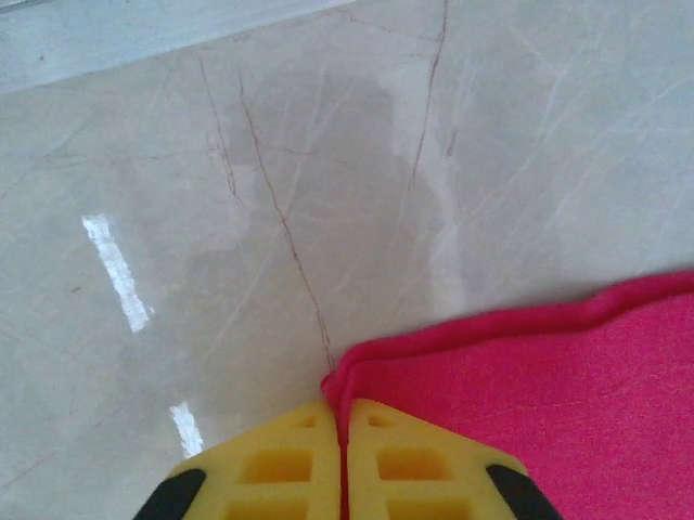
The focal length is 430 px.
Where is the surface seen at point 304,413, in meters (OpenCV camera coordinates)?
(-0.007, 0.029, 0.082)

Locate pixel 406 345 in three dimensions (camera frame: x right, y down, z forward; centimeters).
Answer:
(1.3, 1.7, 8.7)

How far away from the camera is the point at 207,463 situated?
0.065m

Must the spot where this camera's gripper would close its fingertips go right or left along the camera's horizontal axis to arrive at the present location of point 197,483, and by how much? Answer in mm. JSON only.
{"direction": "left", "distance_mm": 21}

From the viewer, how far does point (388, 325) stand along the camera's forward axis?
8.8 centimetres

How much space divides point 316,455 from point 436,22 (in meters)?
0.076

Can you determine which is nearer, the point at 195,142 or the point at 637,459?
the point at 195,142

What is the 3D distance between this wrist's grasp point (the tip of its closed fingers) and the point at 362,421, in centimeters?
1.6

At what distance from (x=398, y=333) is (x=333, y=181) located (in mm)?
34

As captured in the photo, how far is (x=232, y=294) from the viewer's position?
0.084 meters

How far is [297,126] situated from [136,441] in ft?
0.245

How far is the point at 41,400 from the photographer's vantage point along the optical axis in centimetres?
8.7

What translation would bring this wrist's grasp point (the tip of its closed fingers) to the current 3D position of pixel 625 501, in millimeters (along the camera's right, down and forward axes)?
(69, 23, 10)

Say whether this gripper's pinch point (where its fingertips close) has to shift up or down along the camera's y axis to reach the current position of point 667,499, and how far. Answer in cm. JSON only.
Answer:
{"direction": "down", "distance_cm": 2.4}

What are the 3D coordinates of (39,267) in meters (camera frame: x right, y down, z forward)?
(-0.057, 0.001, 0.080)

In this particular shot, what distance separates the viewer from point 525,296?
89 millimetres

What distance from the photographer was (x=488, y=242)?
8.5cm

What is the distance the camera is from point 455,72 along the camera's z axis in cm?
7.6

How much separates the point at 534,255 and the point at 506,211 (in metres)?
0.011

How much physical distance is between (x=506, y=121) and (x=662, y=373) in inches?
2.56

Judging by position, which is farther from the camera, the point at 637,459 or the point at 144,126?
the point at 637,459

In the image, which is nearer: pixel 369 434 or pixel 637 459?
pixel 369 434

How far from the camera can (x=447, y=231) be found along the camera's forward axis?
3.30 inches

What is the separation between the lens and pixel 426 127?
0.078 metres

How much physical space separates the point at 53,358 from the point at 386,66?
86 millimetres
